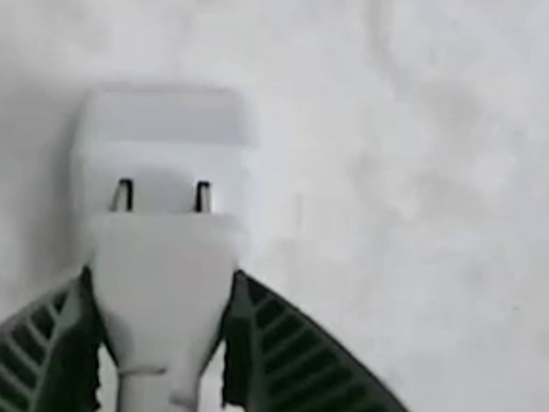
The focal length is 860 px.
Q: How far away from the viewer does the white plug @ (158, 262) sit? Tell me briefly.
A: Around 122 millimetres.
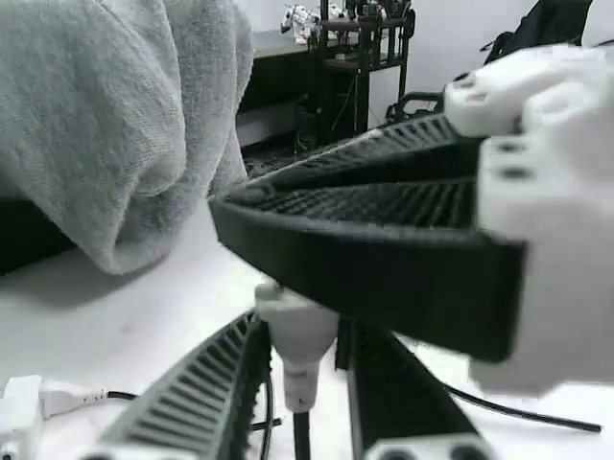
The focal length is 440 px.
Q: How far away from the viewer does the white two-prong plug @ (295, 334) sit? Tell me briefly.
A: Around 117 millimetres.
